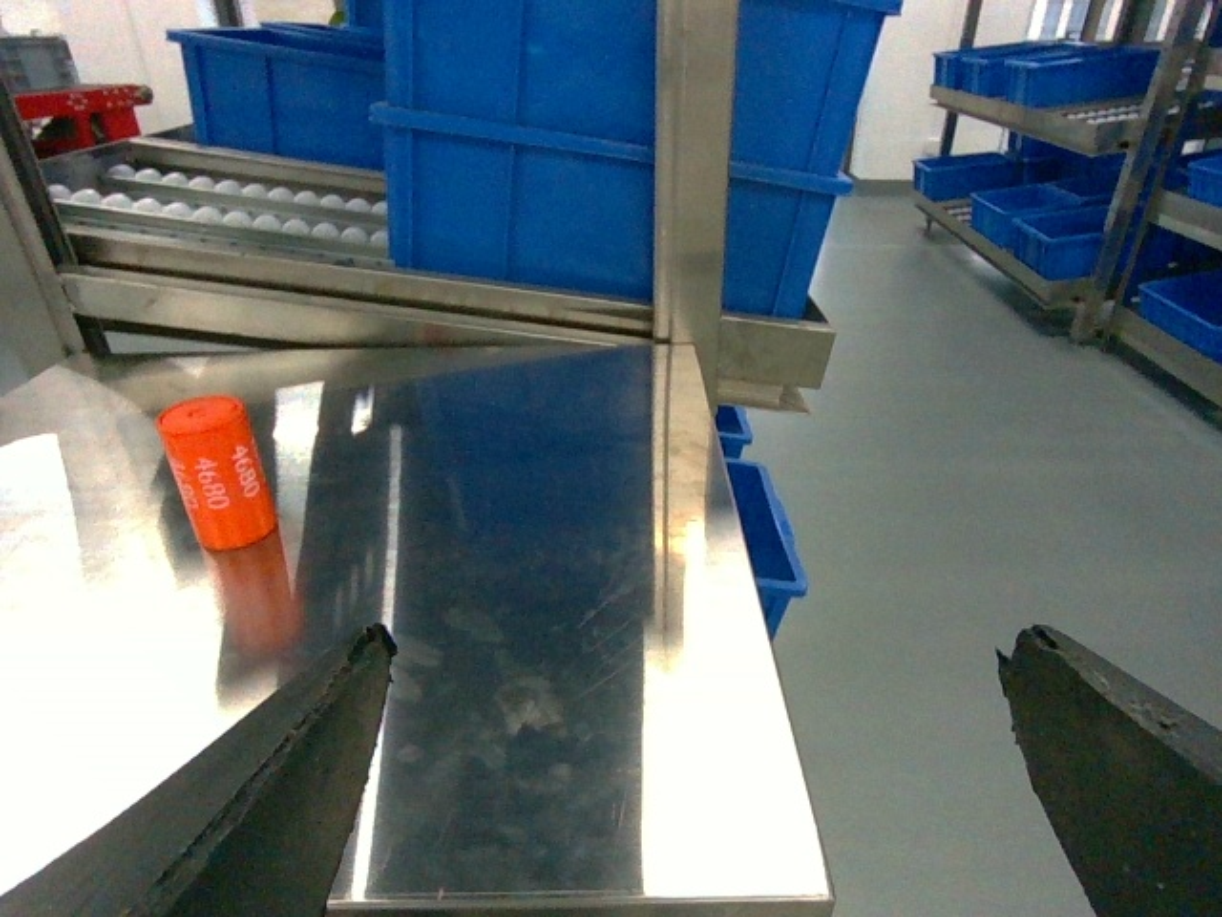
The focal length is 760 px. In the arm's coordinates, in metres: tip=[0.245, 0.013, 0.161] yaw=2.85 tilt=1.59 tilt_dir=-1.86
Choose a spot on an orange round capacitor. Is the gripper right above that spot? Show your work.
Orange round capacitor: at (205, 430)
Going straight down, the gripper lands: below the picture
Offset right in the picture ≈ -0.249 m
Offset up in the picture ≈ 0.300 m
Picture right, in the arm's axes = (cos(yaw), sin(yaw)) = (cos(2.85), sin(2.85)) = (-0.958, 0.287)
Picture up, in the arm's axes = (-sin(yaw), cos(yaw)) = (-0.287, -0.958)
Move = offset right × picture right + offset up × picture up = -0.249 × (-0.958, 0.287) + 0.300 × (-0.287, -0.958) = (0.152, -0.359) m
Target = tip + move = (0.245, 0.013) + (0.152, -0.359) = (0.397, -0.346) m
Distance to move = √(0.152² + (-0.359)²) = 0.390 m
Lined up (within 0.02 m)? 0.390 ≥ 0.02, so no
